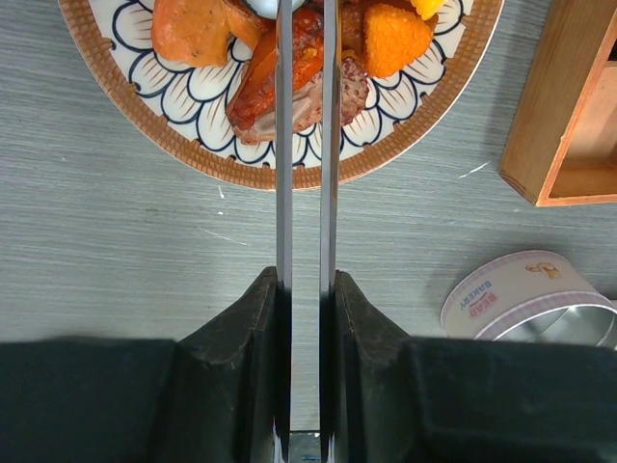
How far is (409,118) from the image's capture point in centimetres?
22.0

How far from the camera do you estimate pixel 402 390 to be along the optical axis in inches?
1.93

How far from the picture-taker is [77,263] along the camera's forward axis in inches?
11.34

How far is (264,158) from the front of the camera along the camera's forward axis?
0.229 m

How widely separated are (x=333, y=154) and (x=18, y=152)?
225 mm

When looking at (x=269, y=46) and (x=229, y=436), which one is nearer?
(x=229, y=436)

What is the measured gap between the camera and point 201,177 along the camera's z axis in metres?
0.259

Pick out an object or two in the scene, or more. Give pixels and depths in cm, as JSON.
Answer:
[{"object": "food", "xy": [386, 34], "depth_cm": 17.9}, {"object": "patterned plate", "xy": [174, 145], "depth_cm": 20.7}]

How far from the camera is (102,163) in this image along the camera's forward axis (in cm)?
24.5

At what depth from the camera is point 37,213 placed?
260 millimetres

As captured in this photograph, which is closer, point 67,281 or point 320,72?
point 320,72

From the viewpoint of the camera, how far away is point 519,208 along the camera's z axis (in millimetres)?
310

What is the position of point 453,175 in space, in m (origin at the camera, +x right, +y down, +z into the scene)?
(0.108, -0.043, 0.282)

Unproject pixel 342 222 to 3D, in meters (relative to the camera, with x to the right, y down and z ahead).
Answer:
(0.026, -0.008, 0.295)

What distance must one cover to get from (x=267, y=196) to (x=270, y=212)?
1.4 centimetres

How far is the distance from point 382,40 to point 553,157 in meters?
0.131

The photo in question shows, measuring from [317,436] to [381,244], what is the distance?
0.310 meters

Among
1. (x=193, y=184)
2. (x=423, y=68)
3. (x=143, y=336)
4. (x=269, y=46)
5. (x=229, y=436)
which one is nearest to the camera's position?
(x=229, y=436)
